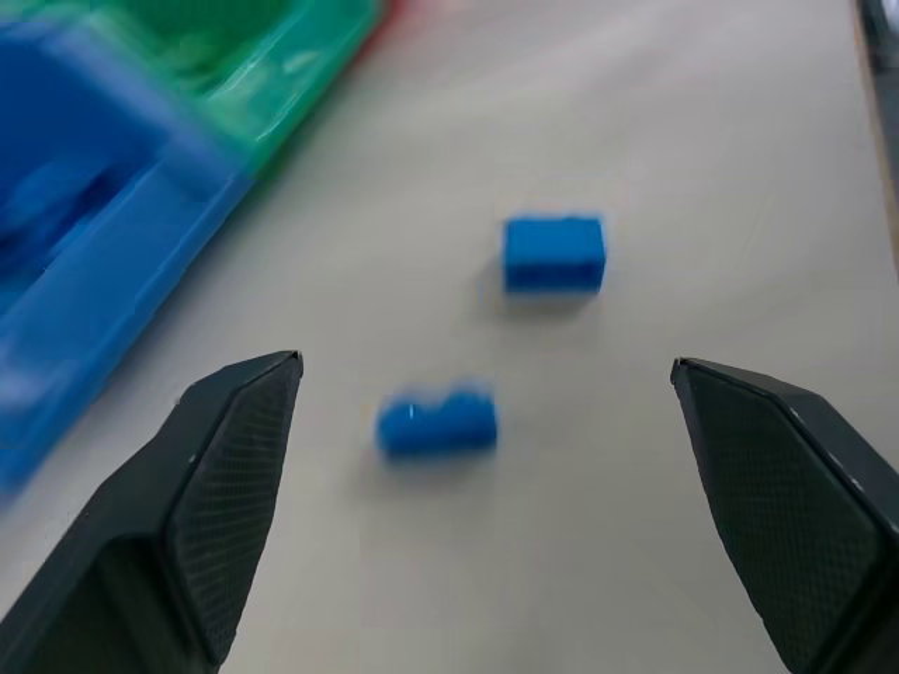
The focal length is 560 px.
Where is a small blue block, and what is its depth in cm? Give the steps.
Location: (551, 253)
Edges: (503, 254), (604, 254)
Size in the image = 604 − 503 = 101 px
Physical size ≈ 3.2 cm
Distance from the camera = focal length × physical size ÷ size in the image = 560 × 3.2 ÷ 101 = 17.7 cm
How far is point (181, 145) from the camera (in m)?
0.20
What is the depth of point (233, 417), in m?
0.07
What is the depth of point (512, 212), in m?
0.20
